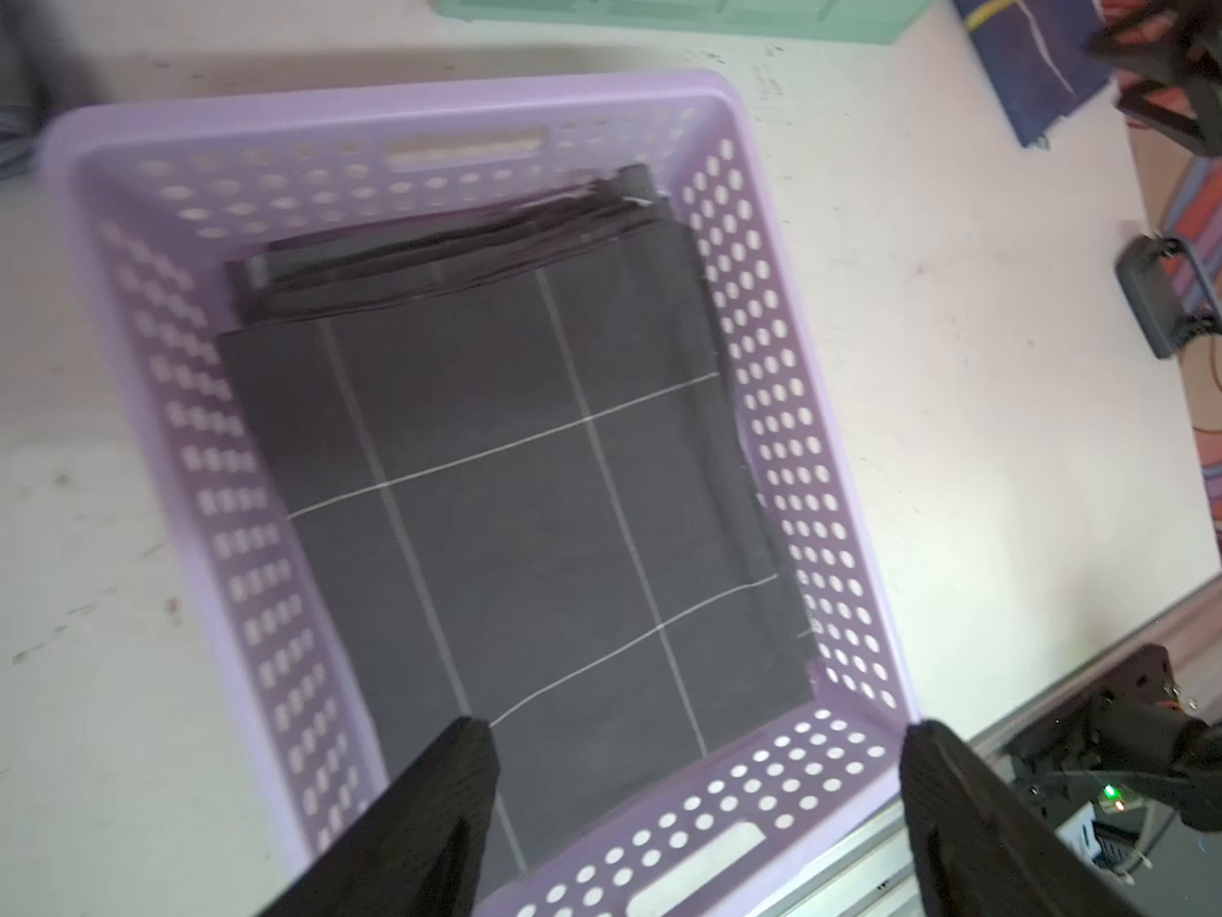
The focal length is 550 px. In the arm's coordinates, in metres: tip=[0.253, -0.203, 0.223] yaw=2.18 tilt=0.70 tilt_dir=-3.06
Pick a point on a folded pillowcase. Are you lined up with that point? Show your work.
Folded pillowcase: at (519, 483)
Where the gripper would land if lowered vertically: (550, 607)
Offset right in the image ≈ -0.016 m
Offset up in the image ≈ 0.051 m
Image right, in the arm's axes = (cos(yaw), sin(yaw)) = (cos(2.18), sin(2.18)) = (-0.572, 0.820)
Image up, in the arm's axes = (-sin(yaw), cos(yaw)) = (-0.820, -0.572)
Move = offset right × image right + offset up × image up = -0.016 × (-0.572, 0.820) + 0.051 × (-0.820, -0.572) = (-0.033, -0.042) m
New position = tip + move = (0.253, -0.203) + (-0.033, -0.042) = (0.220, -0.245) m
Distance to move = √((-0.033)² + (-0.042)²) = 0.053 m
Lined up (within 0.02 m)? 0.053 ≥ 0.02, so no
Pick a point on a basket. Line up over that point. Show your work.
Basket: at (794, 434)
Where the gripper would land if lowered vertically: (550, 607)
Offset right in the image ≈ 0.121 m
Offset up in the image ≈ 0.078 m
Image right, in the arm's axes = (cos(yaw), sin(yaw)) = (cos(2.18), sin(2.18)) = (-0.572, 0.820)
Image up, in the arm's axes = (-sin(yaw), cos(yaw)) = (-0.820, -0.572)
Move = offset right × image right + offset up × image up = 0.121 × (-0.572, 0.820) + 0.078 × (-0.820, -0.572) = (-0.133, 0.055) m
New position = tip + move = (0.253, -0.203) + (-0.133, 0.055) = (0.120, -0.148) m
Distance to move = √((-0.133)² + 0.055²) = 0.144 m
Lined up before the move (within 0.02 m)? 0.144 ≥ 0.02, so no
